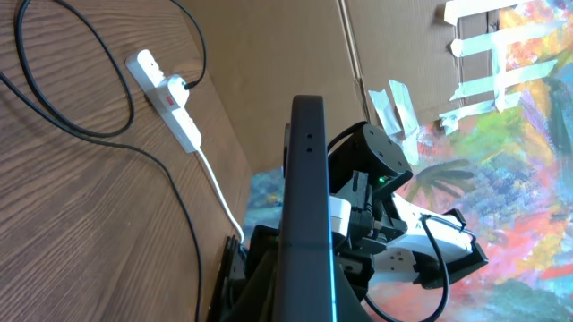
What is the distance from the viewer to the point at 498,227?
1.233 meters

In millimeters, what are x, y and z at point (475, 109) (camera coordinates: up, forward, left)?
(179, 982, -642)

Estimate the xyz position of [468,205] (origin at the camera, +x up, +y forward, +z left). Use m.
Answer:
(-0.177, 1.175, -0.738)

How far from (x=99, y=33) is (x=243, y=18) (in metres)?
0.476

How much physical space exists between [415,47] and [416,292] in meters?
1.127

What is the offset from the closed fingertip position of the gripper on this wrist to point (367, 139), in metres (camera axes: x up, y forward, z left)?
(0.053, 0.157, -0.070)

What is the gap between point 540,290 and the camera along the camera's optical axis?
4.544ft

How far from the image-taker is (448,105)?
971 mm

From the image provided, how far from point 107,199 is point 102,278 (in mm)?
93

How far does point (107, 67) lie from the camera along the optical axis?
0.430 metres

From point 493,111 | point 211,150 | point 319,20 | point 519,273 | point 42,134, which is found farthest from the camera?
point 519,273

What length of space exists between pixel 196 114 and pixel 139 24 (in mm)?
222

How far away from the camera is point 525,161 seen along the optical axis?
108.2cm

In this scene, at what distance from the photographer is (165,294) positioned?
0.406m

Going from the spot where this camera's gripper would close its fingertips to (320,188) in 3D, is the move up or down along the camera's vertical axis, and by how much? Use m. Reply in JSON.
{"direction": "up", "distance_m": 0.027}

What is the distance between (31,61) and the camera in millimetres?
310

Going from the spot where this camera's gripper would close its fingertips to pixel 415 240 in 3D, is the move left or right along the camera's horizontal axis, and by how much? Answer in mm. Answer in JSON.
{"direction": "right", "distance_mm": 170}

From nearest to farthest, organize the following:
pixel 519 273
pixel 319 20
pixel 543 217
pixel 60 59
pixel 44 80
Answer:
pixel 44 80 < pixel 60 59 < pixel 319 20 < pixel 543 217 < pixel 519 273

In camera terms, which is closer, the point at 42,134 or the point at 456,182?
the point at 42,134

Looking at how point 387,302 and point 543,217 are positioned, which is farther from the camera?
point 387,302

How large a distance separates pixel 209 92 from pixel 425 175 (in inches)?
33.03

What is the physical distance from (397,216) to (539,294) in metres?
1.638

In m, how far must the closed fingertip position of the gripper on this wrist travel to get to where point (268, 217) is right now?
1.099

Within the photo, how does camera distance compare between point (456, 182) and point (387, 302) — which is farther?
point (387, 302)

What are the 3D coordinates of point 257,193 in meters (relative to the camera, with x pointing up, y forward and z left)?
(-0.123, 1.130, 0.116)

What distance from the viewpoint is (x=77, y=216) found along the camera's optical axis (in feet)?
1.010

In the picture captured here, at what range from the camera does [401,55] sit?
2.924 ft
